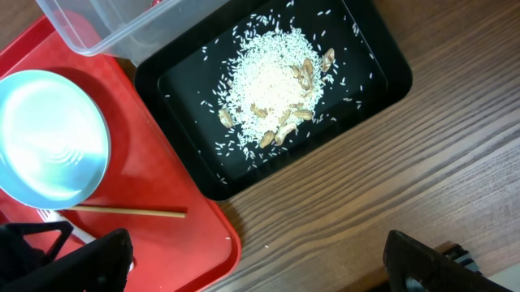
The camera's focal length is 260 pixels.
Give me the fingertip distance to the black tray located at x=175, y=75.
A: 135 mm
B: 620 mm
C: 290 mm
D: 63 mm
C
how far left or right do the fingers have to go to be in line with the white fork located at x=49, y=215
A: 302 mm to the right
B: 302 mm to the left
B
Say how far the tool tip is from the light blue bowl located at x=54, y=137.
A: 382 mm
B: 209 mm
C: 115 mm
D: 699 mm
A
how far is the white fork located at x=49, y=215 in front of gripper along the direction its pointing
A: 228 mm
B: 150 mm
A
